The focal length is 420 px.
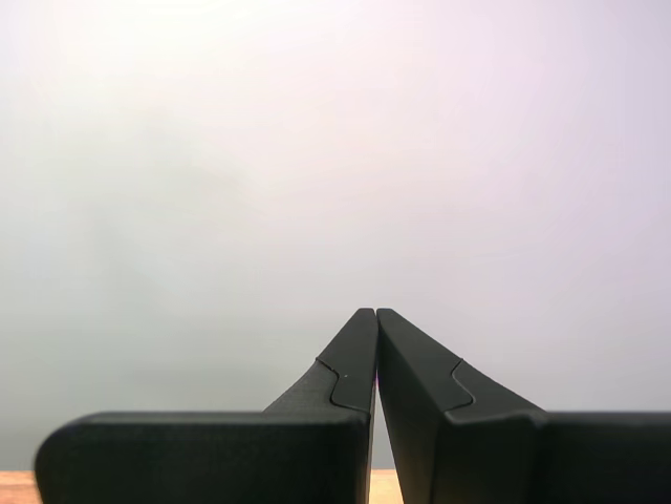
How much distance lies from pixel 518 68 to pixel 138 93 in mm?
754

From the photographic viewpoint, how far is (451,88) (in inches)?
32.37

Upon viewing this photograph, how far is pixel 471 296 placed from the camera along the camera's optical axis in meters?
0.951

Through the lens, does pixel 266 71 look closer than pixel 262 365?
Yes

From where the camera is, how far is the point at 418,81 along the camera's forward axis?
0.817m

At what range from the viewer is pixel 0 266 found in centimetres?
90.5

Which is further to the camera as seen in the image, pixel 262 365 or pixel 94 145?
pixel 262 365

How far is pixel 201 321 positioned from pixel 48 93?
1.828ft

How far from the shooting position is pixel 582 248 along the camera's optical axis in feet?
3.025

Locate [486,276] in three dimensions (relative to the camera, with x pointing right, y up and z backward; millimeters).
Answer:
(328, -56, -937)

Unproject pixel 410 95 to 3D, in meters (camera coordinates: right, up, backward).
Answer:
(0.136, 0.313, -0.823)

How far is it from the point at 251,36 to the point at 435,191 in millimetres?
479

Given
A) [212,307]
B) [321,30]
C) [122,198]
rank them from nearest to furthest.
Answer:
1. [321,30]
2. [122,198]
3. [212,307]

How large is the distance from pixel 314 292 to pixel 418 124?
0.427 meters

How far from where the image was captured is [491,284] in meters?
0.943

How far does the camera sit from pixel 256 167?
0.858 metres

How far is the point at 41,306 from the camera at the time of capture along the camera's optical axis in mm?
933

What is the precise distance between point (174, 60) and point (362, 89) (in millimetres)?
370

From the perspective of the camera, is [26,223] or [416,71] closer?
[416,71]

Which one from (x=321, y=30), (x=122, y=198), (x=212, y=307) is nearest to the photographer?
(x=321, y=30)

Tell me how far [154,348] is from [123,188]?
37.5 cm

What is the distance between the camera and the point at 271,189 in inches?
34.32

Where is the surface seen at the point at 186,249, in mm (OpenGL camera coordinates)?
(-343, 5, -906)
